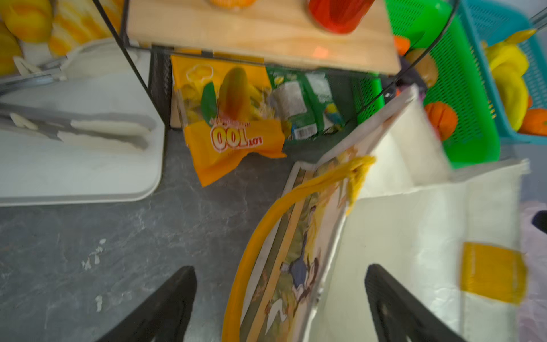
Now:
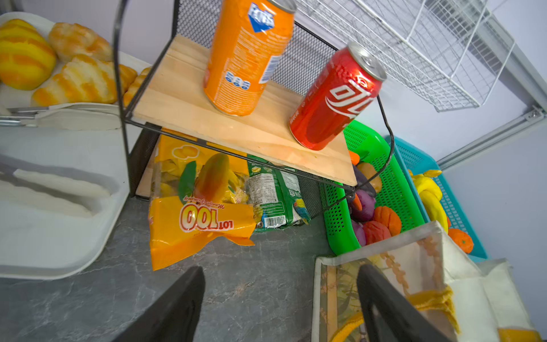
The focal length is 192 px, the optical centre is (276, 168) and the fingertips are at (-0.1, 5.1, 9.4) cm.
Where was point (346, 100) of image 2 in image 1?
out of view
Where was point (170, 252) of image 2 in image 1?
[211, 171]
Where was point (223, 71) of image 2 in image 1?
out of view
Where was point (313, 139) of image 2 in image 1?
[340, 19]
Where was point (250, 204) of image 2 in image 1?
[277, 118]
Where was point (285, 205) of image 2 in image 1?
[315, 113]
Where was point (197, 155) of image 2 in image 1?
[211, 74]
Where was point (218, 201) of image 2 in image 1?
[244, 119]
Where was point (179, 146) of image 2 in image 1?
[192, 67]
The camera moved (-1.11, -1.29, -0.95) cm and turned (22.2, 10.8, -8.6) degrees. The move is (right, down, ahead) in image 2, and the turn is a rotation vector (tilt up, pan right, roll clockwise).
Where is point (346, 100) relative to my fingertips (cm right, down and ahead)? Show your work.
In image 1: out of view, so can't triangulate
Estimated depth ≈ 20.2 cm
Right of the camera ≈ 7.4 cm
Down from the camera ≈ -6.7 cm
From the fingertips = (right, down, depth) − fingertips = (7.4, -6.7, 20.2) − (-0.1, 5.1, 9.4) = (7.5, -11.8, 10.8) cm
Would the fingertips close on that exact spot? no
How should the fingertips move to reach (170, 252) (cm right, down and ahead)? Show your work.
In image 1: (211, 171)
Lens distortion: small
With the camera's turn undone = (211, 171) rotated by (-22.2, -10.8, 8.6) degrees = (154, 239)
Disparity in x = 154 − 170 = -16 px
Pixels from centre = 154 − 276 = -122 px
Depth = (focal length × move right − pixels from centre × move ahead) / disparity = (192 × (-1.11) − (-122) × (-0.95)) / (-16) = (-213.12 − 115.9) / (-16) = -329.02 / (-16) = 20.6 cm
Right of the camera ≈ -11.4 cm
Down from the camera ≈ 8.5 cm
From the fingertips = (right, down, depth) − fingertips = (-11.4, 8.5, 20.6) − (-0.1, 5.1, 9.4) = (-11.3, 3.4, 11.2) cm
Would the fingertips close on that exact spot? no
